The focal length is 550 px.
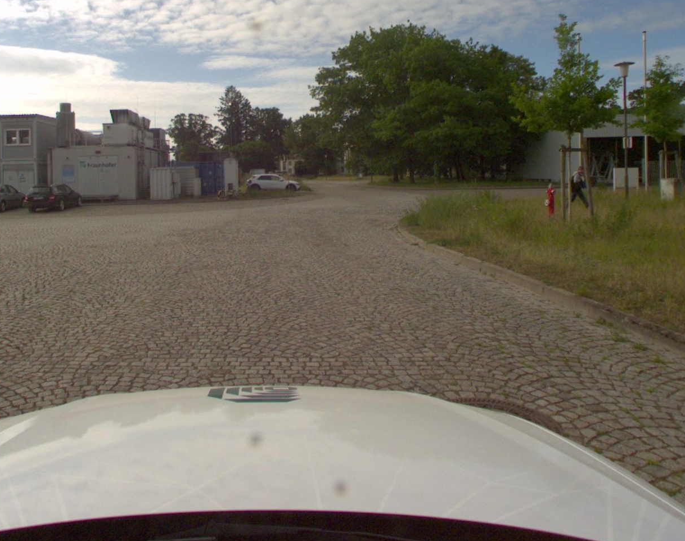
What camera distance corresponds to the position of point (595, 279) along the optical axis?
8.14 metres

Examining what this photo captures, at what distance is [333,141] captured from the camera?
6176 cm

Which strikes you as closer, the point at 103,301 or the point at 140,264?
the point at 103,301

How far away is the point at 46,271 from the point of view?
8.37 metres

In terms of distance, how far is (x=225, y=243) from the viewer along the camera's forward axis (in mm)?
12833

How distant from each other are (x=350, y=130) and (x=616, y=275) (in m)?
51.2

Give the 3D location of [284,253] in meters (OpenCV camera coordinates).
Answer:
(-1.25, -0.35, 11.24)

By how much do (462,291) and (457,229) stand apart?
5902 mm

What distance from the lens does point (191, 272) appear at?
347 inches

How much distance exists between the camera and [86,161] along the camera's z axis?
107 ft

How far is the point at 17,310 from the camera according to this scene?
601 centimetres

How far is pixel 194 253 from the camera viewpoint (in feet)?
35.5

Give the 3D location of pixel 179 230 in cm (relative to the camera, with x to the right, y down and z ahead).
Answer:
(-478, -110, 1527)

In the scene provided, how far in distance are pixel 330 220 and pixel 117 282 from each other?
484 inches

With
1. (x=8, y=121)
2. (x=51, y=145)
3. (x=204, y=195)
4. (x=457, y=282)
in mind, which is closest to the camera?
(x=457, y=282)

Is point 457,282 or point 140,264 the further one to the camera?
point 140,264

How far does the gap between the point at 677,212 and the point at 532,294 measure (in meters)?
10.2

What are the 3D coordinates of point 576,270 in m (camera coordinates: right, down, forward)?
(3.21, -0.07, 8.55)

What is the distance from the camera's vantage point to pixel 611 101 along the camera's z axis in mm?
14258

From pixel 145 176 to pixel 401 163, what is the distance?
2890 centimetres

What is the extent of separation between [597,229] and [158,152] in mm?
35294

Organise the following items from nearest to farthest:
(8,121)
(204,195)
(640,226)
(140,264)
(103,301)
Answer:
(103,301) < (140,264) < (640,226) < (8,121) < (204,195)

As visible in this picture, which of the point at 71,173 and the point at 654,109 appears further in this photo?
the point at 71,173
